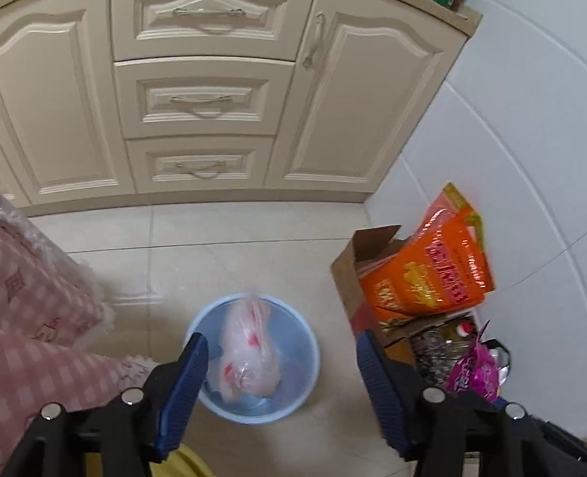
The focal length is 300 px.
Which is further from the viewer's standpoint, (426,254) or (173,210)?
(173,210)

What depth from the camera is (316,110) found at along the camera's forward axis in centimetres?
72.8

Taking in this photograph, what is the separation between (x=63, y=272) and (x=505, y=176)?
814 mm

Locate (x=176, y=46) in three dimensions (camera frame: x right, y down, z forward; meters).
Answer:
(-0.238, -0.411, 0.494)

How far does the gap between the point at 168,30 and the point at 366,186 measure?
80.5cm

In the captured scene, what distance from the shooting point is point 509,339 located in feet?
1.71

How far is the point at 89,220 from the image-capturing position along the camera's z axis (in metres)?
0.83

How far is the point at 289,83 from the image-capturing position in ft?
2.10

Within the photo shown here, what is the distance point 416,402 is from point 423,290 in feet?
2.26

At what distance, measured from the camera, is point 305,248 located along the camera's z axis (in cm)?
98.0

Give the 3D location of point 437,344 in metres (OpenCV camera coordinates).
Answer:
(0.307, 0.217, 0.547)

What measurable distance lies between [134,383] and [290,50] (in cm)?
67.6

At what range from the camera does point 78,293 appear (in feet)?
0.93

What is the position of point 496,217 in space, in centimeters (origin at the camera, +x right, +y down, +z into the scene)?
(47.1, -5.9, 57.4)

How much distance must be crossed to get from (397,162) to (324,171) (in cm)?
25.1

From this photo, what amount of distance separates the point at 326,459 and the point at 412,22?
3.645 ft

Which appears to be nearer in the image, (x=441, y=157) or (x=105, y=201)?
(x=441, y=157)

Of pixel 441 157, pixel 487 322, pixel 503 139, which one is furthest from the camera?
pixel 441 157

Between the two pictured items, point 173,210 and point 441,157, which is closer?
point 441,157

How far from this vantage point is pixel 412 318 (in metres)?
0.77

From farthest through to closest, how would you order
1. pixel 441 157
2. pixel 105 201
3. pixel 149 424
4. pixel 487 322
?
1. pixel 105 201
2. pixel 441 157
3. pixel 487 322
4. pixel 149 424

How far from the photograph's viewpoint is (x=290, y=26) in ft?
1.69

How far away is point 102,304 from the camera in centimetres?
34.4
